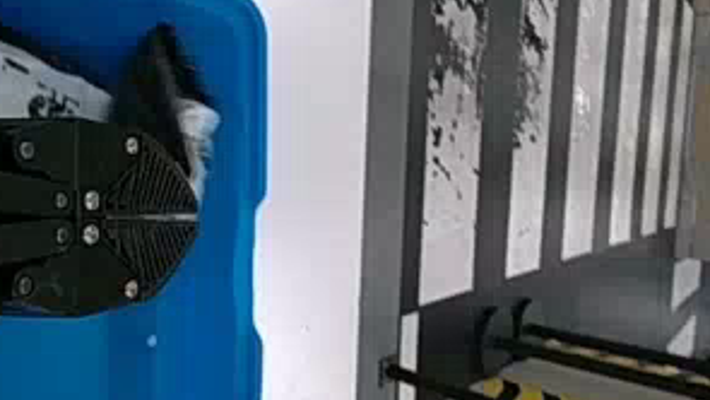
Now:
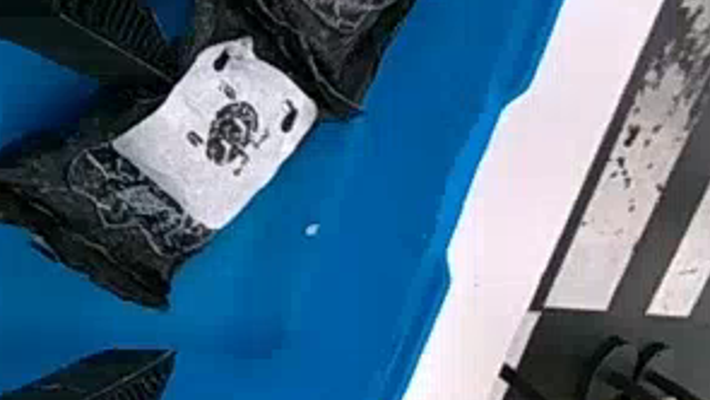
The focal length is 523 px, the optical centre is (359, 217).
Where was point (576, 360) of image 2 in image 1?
[464, 340]
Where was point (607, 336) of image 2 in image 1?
[480, 310]
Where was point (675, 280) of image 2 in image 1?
[517, 242]
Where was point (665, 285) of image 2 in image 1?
[511, 249]
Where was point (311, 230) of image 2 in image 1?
[151, 341]
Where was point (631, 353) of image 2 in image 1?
[505, 316]
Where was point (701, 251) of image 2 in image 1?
[528, 211]
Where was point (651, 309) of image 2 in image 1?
[507, 273]
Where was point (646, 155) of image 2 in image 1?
[455, 148]
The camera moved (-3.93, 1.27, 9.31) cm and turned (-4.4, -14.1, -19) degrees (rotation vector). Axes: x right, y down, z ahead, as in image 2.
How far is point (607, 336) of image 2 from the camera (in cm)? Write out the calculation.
In image 1: (480, 310)
Lens distortion: small
With the camera's turn undone = (480, 310) rotated by (4.4, 14.1, 19) degrees = (587, 334)
Disparity in x = 587 - 607 = -20 px
Pixels from centre = 587 - 359 = 228 px
Depth = (focal length * move right - pixels from centre * move ahead) / disparity = (523 * (-3.93) - 228 * 9.31) / (-20) = (-2055.39 - 2122.68) / (-20) = -4178.07 / (-20) = 208.9 cm
